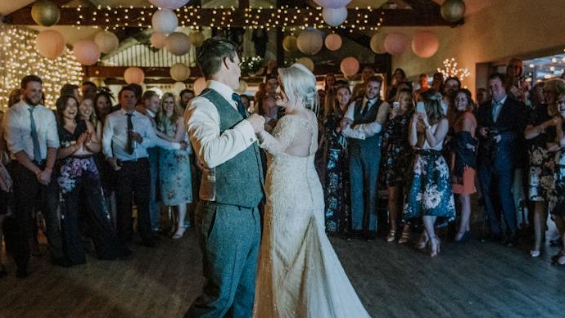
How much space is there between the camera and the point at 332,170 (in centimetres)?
599

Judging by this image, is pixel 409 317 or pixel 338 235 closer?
pixel 409 317

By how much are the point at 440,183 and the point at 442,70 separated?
22.1 ft

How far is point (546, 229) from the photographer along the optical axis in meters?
5.32

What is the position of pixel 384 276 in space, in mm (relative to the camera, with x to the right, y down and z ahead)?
(797, 922, 4390)

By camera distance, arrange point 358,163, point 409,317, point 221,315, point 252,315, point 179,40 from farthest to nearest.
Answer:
1. point 179,40
2. point 358,163
3. point 409,317
4. point 252,315
5. point 221,315

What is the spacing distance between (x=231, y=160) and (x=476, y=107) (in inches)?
195

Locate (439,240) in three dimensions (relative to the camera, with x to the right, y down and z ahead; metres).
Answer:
(1.45, 0.76, 5.21)

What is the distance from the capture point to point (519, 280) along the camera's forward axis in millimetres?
4192

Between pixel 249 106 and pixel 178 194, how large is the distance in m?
2.22

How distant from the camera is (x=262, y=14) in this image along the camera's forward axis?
10.6 meters

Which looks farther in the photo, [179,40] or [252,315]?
[179,40]

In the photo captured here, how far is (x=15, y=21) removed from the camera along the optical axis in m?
10.1

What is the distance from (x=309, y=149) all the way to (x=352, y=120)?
112 inches

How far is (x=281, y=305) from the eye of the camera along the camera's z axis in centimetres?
284

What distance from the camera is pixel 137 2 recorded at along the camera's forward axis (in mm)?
12541

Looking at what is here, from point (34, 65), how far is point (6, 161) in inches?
302

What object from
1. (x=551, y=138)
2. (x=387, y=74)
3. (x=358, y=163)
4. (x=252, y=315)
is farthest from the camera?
(x=387, y=74)

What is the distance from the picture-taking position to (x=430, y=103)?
198 inches

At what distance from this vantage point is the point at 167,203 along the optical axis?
6.04 metres

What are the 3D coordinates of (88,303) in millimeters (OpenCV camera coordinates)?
(-1321, 986, 3859)

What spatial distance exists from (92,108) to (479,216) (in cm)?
456

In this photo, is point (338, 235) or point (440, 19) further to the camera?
point (440, 19)
